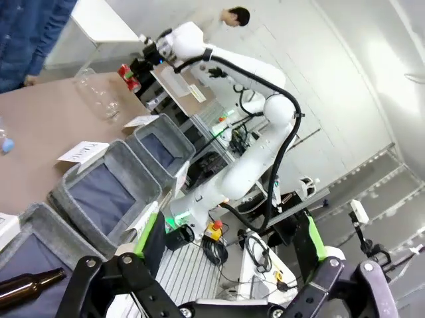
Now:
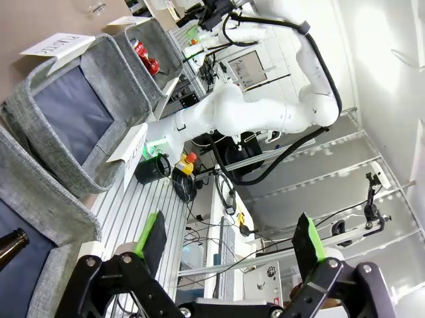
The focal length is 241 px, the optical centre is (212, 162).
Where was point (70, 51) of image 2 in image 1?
[91, 156]
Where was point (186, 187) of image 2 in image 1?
[218, 252]
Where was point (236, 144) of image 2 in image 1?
[275, 206]
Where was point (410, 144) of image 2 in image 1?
out of view
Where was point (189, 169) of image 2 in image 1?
[217, 235]
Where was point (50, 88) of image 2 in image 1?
[82, 181]
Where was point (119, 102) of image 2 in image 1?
[138, 186]
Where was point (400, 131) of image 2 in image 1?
out of view
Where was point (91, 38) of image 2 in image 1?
[106, 145]
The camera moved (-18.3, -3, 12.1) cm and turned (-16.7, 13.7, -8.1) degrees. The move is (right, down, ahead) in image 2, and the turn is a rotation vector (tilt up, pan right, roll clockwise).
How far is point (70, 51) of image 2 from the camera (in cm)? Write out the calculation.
Match in image 1: (91, 156)
Lens distortion: too large to triangulate
Depth by eye ≈ 32.5 cm
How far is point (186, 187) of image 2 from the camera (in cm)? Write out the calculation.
Match in image 1: (218, 252)
Lens distortion: too large to triangulate
Depth by eye ≈ 106.6 cm
